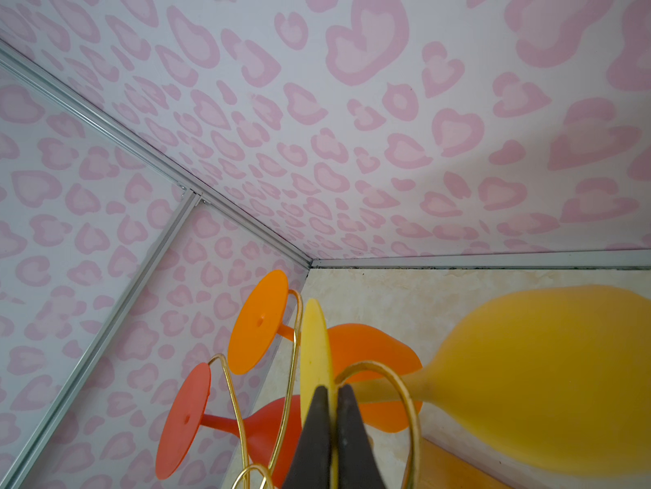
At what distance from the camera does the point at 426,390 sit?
0.399 ft

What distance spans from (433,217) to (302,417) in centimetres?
41.2

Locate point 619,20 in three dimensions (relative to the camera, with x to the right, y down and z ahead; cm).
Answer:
(20.7, -14.8, 18.9)

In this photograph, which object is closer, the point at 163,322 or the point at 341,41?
the point at 341,41

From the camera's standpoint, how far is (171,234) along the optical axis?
0.691 metres

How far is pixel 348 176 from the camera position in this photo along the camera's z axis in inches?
18.46

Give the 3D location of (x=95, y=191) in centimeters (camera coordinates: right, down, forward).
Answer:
(-52.2, -11.2, 63.3)

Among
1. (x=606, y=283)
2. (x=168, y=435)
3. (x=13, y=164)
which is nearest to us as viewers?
(x=168, y=435)

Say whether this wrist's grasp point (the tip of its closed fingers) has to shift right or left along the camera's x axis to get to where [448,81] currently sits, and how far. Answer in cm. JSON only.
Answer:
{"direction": "right", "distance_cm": 12.3}

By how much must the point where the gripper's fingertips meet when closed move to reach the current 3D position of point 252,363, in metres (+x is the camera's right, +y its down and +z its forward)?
(-0.049, 0.023, 0.088)

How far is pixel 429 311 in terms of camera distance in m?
0.489

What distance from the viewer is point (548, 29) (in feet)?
0.685

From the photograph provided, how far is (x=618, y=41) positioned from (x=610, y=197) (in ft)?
0.554

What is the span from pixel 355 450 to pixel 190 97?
1.785 ft

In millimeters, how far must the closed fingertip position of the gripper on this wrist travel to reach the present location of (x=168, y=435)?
207

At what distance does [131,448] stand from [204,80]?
30.46 inches

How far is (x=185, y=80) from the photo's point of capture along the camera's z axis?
438 mm

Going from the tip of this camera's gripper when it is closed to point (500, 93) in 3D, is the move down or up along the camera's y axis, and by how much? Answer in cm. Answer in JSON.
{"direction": "up", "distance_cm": 18.7}

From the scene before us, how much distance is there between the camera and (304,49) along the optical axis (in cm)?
31.2

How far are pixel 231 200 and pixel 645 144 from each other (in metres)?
0.769

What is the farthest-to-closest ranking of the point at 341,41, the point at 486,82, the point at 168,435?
the point at 341,41, the point at 486,82, the point at 168,435

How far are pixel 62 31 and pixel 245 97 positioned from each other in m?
0.335

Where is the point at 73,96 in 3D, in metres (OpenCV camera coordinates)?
(-0.536, -0.296, 0.596)

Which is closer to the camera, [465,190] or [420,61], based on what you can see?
[420,61]

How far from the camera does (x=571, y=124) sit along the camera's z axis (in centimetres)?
25.6

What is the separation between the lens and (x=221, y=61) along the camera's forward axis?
37.7 centimetres

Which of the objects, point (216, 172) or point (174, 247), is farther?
point (174, 247)
